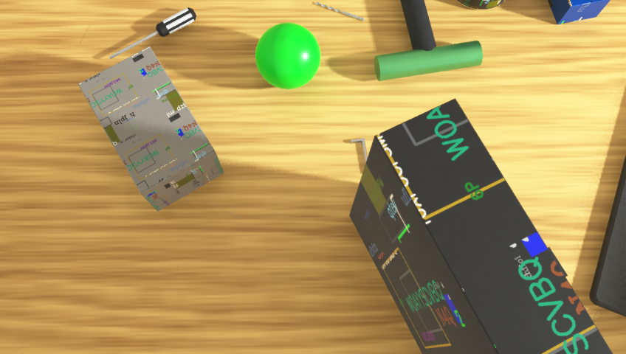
[request] The point at (441, 350) nearer to the lens than the ball at (288, 55)?
Options: Yes | No
[reply] Yes
[request] what depth is the hex key at (363, 147) at
Options: 46.8 inches | 24.1 inches
[reply] 24.1 inches
[request] Is the point at (607, 347) farther from the camera than the point at (238, 291), or is it the other way around?
Options: the point at (607, 347) | the point at (238, 291)
[reply] the point at (238, 291)
